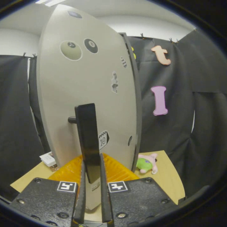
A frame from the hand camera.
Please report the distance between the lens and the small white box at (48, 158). about 611mm
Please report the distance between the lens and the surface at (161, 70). about 838mm
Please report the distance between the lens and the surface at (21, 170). about 635mm
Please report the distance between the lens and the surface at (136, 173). about 617mm
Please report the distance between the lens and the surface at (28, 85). about 832mm
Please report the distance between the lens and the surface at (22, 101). about 771mm
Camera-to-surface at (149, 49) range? about 801mm
